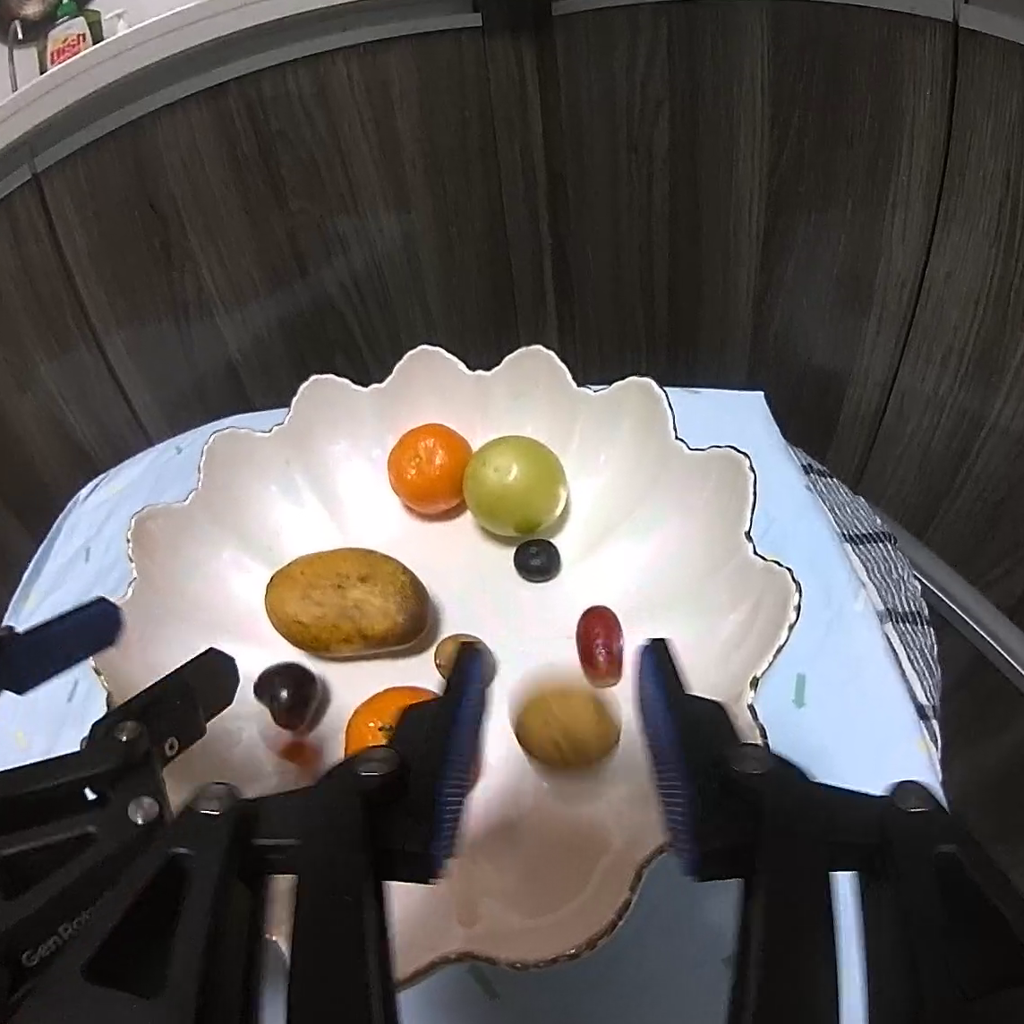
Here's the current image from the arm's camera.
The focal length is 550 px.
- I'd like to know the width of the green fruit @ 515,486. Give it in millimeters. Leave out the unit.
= 49
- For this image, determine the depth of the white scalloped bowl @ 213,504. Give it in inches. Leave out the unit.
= 9.7
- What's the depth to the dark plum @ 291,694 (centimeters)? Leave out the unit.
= 19.7
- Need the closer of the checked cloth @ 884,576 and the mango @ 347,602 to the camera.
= mango
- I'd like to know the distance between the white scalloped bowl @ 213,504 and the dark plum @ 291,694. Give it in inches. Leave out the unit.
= 4.6
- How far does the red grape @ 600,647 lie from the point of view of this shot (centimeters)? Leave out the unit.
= 21.2
